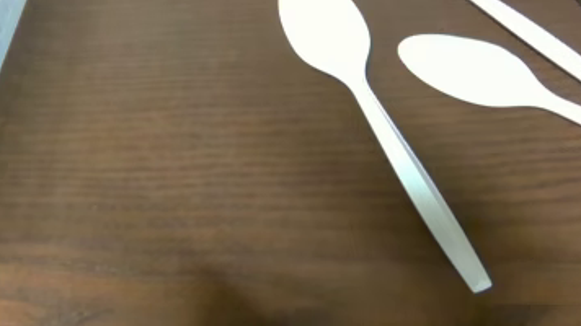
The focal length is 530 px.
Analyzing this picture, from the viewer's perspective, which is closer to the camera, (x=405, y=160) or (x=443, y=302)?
(x=443, y=302)

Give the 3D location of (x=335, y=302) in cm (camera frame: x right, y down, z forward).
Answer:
(1.6, 5.0, 19.1)

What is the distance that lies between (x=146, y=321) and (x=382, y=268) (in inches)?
3.50

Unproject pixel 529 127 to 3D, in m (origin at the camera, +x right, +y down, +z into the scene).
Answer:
(0.100, -0.014, 0.233)

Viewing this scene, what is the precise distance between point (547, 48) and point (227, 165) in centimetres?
15.9

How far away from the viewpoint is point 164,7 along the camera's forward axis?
0.899 feet

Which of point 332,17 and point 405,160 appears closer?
point 405,160

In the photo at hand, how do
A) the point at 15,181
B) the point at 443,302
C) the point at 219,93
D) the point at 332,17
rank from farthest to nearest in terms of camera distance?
the point at 332,17, the point at 219,93, the point at 15,181, the point at 443,302

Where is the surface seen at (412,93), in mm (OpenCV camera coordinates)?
(53, -31, 243)

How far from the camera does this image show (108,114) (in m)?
0.236

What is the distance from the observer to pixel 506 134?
0.232 m

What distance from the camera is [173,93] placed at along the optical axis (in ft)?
0.796

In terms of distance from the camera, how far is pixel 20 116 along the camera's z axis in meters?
0.235

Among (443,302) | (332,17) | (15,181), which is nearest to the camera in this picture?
(443,302)

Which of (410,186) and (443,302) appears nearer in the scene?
(443,302)

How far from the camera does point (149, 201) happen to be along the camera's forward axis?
0.212 metres

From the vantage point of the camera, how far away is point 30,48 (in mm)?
258

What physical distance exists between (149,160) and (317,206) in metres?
0.074

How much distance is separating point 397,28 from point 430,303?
13.7 centimetres

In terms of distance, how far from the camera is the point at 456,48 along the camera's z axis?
0.258 metres

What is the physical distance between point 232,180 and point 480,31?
0.141m

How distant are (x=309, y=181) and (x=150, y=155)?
0.068m

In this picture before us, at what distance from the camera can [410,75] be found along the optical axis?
0.249 meters
